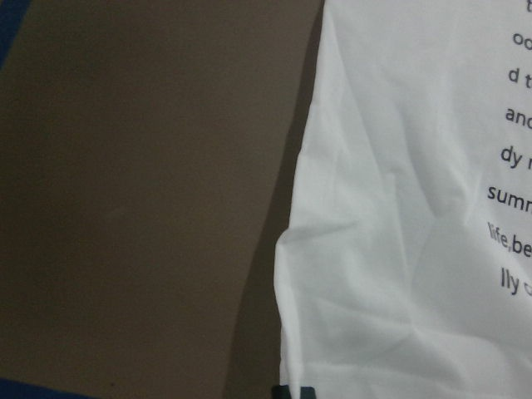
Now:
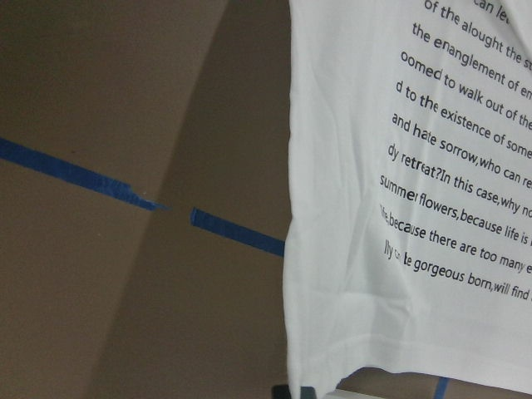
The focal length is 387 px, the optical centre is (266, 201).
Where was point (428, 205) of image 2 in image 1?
out of view
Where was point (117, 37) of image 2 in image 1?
[160, 220]
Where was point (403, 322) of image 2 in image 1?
out of view
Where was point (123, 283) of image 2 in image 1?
out of view
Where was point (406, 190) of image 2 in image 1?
out of view
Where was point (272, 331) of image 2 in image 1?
out of view
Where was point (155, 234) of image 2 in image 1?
out of view
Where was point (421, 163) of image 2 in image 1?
out of view
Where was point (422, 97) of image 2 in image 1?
out of view
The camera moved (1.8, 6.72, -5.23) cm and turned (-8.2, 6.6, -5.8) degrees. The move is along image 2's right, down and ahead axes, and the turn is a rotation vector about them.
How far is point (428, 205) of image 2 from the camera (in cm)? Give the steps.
In image 1: out of view, so can't triangulate
Depth ~ 27.4 cm
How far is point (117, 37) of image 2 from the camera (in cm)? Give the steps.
In image 1: (160, 220)
Lens distortion: small
Corrected for the turn = (160, 220) rotated by (8.2, -6.6, 5.8) degrees = (111, 151)
Disparity in y = 151 - 37 = 114 px
Pixels from centre = 151 - 201 = -50 px
Depth = (focal length * move down - pixels from centre * move ahead) / disparity = (387 * 6.72 - (-50) * (-5.23)) / 114 = (2600.64 - 261.5) / 114 = 2339.14 / 114 = 20.5 cm
